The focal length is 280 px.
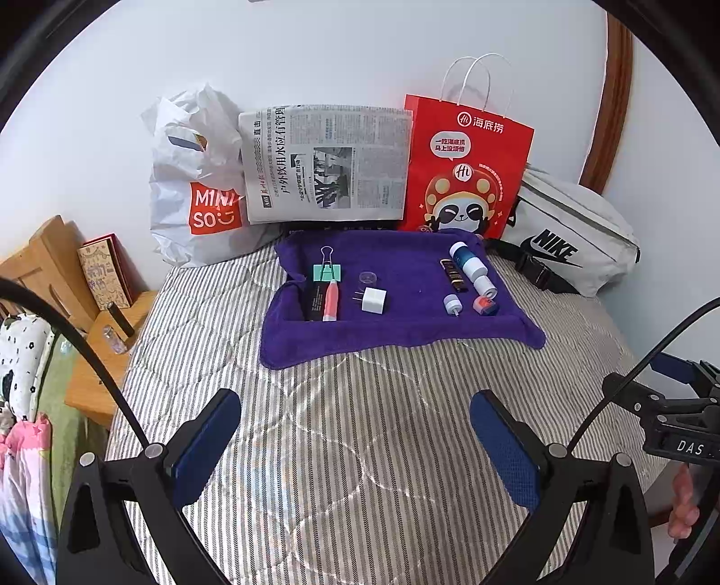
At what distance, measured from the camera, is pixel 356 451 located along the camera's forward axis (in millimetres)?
257

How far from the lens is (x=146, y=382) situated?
28.6cm

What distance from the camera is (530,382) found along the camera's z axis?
31.4cm

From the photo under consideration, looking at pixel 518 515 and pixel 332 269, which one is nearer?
pixel 518 515

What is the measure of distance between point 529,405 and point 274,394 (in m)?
0.318

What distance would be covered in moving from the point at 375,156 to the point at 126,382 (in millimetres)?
506

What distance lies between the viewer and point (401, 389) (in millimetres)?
309

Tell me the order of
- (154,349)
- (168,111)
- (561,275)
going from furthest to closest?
(561,275)
(154,349)
(168,111)

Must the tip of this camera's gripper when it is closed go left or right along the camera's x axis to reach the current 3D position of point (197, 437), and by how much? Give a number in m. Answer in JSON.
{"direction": "left", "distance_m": 0.050}

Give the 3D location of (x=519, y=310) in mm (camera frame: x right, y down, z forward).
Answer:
(239, -2, 351)

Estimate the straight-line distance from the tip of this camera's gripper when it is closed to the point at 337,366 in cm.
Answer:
19.9

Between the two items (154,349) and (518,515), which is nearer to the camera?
(518,515)

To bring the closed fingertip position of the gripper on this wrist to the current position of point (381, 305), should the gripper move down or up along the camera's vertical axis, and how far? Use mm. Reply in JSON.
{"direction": "up", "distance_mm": 44}

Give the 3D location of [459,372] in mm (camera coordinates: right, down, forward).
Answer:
(131, 76, 326)

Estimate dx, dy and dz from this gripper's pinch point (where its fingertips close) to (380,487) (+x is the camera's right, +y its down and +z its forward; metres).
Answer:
(0.025, 0.136, 0.100)

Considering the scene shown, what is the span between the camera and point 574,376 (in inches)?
12.44

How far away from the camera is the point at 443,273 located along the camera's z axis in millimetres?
448

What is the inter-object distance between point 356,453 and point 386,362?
118 mm

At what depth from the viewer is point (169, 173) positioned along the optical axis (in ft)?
0.983

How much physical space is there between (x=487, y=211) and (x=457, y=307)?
9.27 inches

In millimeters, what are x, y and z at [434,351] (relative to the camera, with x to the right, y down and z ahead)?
(102, 51, 344)

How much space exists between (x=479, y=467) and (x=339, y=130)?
1.591 ft

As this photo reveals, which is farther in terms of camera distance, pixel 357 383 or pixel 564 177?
pixel 564 177

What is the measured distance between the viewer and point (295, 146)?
1.199ft

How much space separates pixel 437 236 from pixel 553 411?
0.350 meters

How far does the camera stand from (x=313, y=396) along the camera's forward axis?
0.297m

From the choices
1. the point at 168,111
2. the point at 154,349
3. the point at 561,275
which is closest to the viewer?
the point at 168,111
